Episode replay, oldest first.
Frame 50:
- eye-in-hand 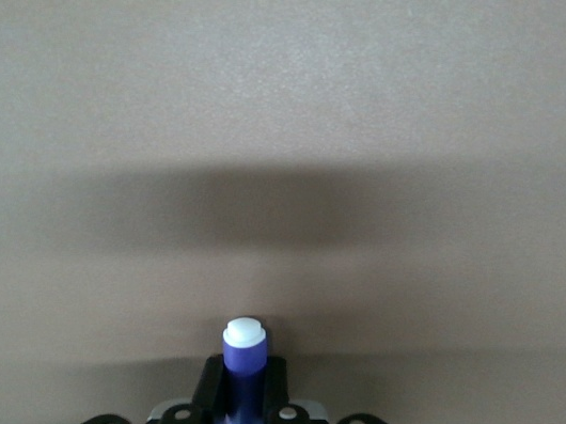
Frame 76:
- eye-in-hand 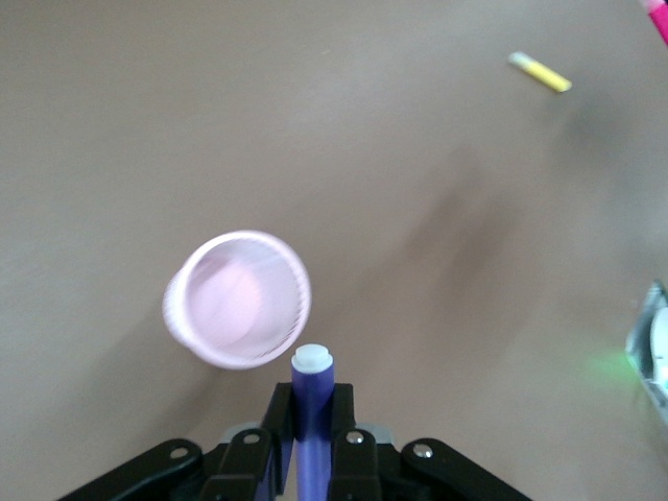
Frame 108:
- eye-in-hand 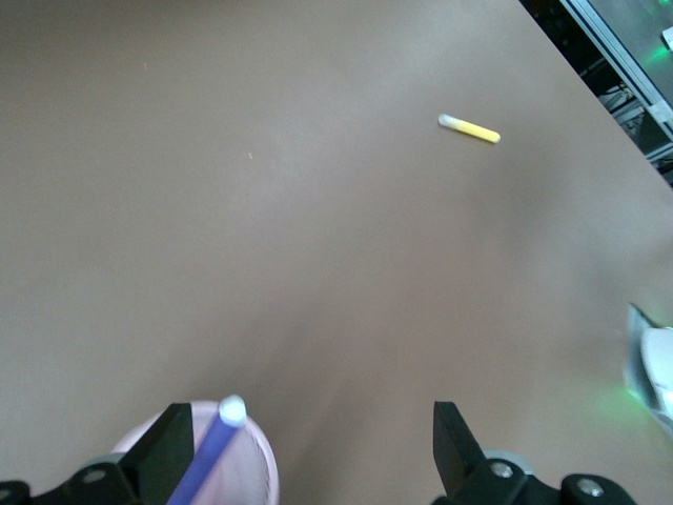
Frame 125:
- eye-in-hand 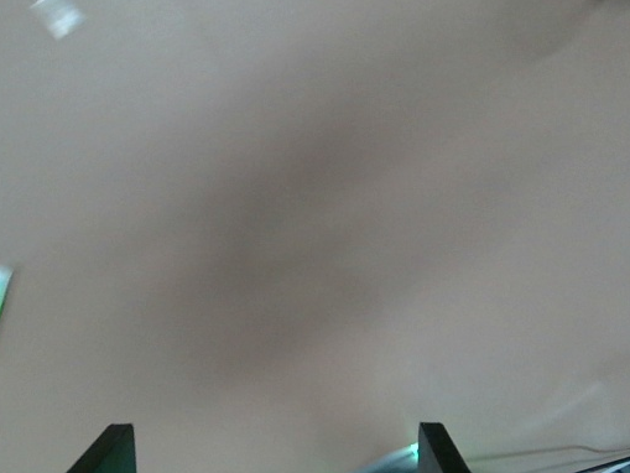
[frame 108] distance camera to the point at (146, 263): 0.339 m
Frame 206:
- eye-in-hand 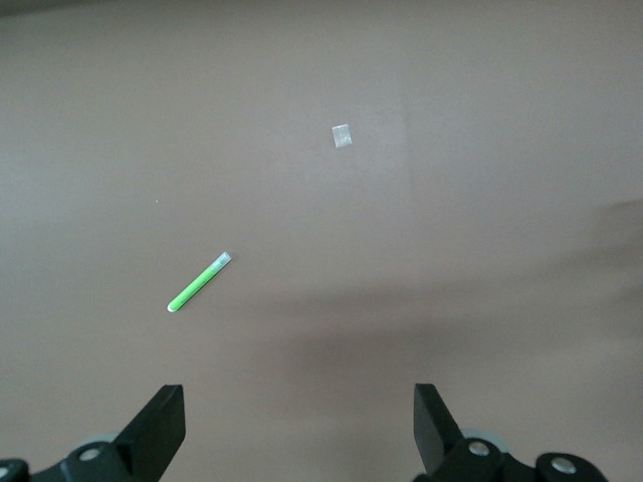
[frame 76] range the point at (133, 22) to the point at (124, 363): 0.297 m
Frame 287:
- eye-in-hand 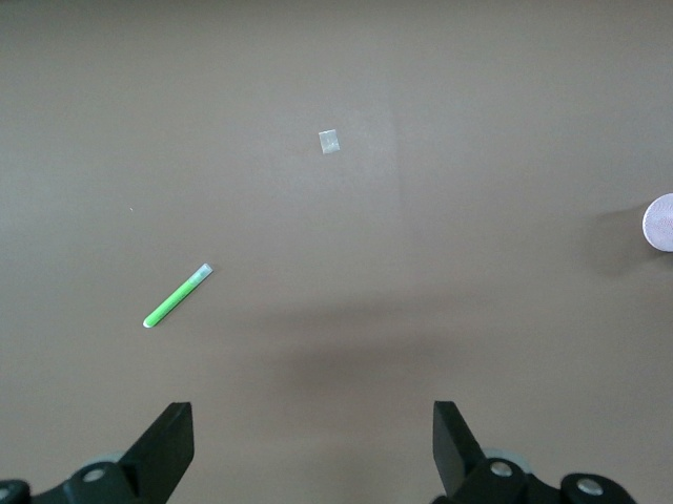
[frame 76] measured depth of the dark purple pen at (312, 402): 0.146 m
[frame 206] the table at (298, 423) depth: 0.624 m
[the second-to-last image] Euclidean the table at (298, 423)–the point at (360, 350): 0.158 m
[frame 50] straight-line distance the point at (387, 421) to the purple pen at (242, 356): 0.064 m
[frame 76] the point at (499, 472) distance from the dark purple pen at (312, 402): 0.448 m
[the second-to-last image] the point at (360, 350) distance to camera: 0.601 m
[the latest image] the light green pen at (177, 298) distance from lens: 0.597 m
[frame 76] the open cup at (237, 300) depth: 0.347 m
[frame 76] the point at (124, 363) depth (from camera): 0.318 m
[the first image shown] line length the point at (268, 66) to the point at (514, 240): 0.101 m
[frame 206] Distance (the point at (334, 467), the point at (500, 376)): 0.302 m
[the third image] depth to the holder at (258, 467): 0.265 m
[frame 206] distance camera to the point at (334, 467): 0.626 m
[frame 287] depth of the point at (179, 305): 0.606 m
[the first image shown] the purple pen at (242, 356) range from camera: 0.140 m
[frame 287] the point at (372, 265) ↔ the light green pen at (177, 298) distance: 0.291 m
